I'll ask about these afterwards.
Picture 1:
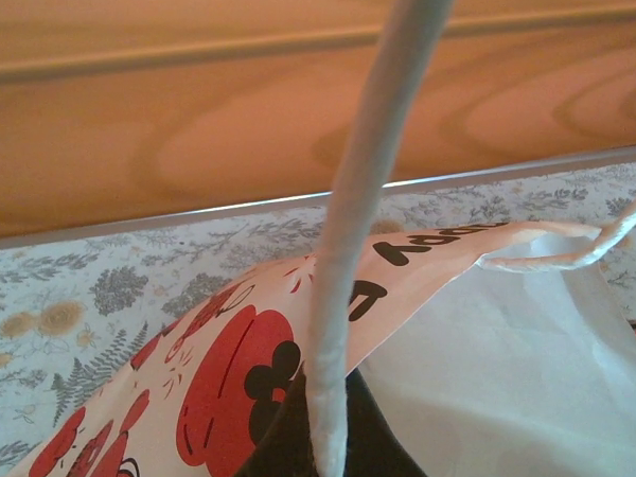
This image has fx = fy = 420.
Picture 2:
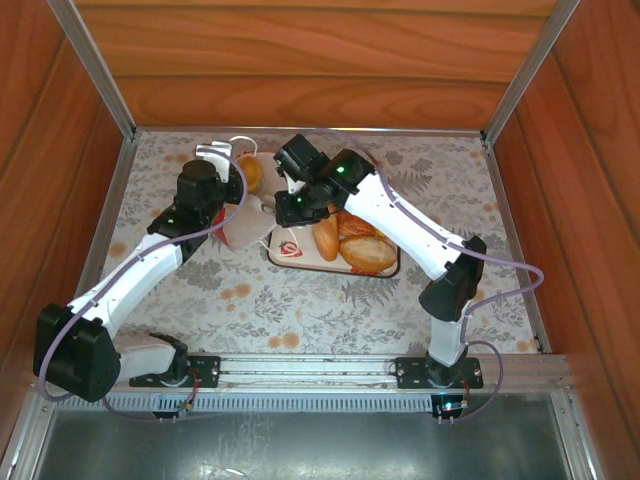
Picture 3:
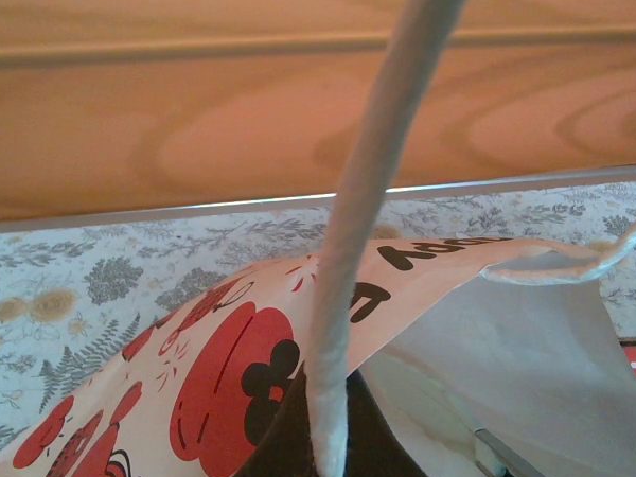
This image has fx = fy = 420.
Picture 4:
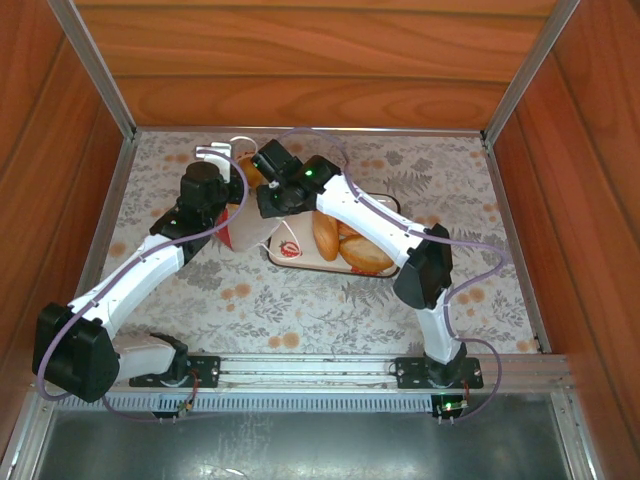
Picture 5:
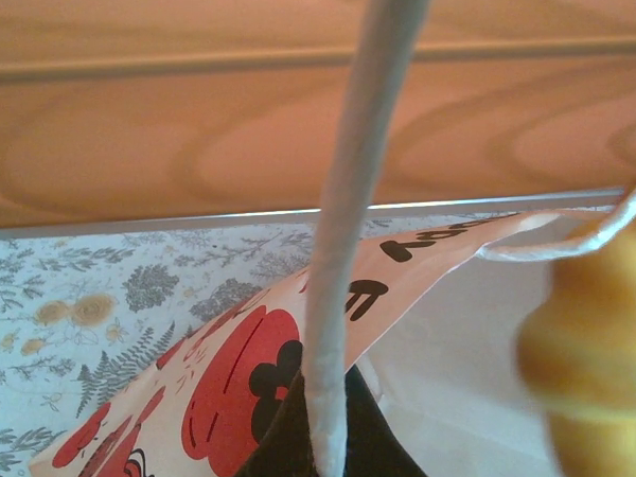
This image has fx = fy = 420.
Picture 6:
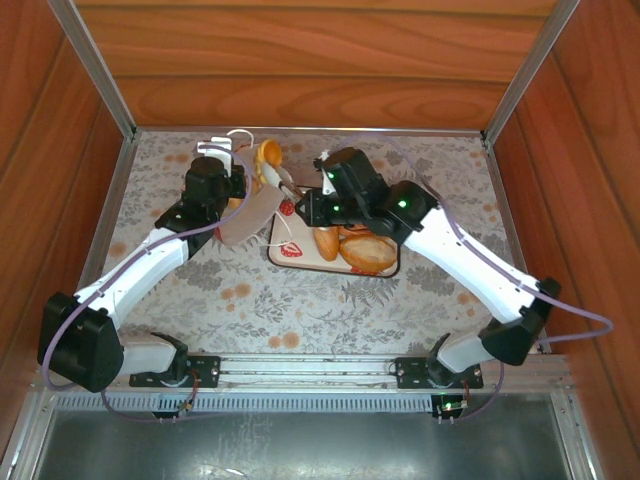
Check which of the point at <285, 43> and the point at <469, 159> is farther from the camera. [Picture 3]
I'd go with the point at <469, 159>.

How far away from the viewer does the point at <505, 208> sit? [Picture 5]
It's about 538 millimetres away.

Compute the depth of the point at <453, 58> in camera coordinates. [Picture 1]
473 millimetres, roughly.

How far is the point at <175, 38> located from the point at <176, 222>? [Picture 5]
roughly 216 millimetres

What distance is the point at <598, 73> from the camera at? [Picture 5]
Around 459 millimetres.

